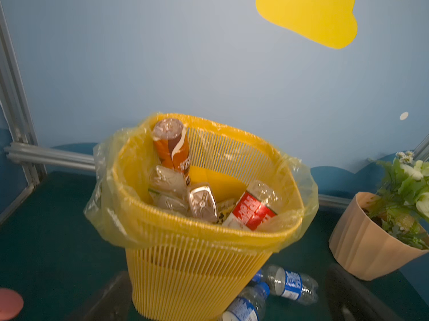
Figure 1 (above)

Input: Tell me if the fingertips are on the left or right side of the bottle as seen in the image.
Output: left
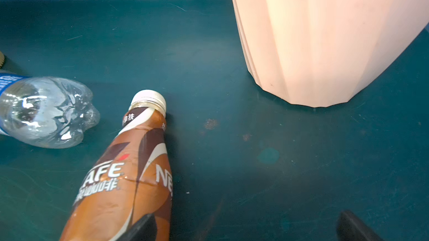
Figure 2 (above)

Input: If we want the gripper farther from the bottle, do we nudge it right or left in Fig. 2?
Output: right
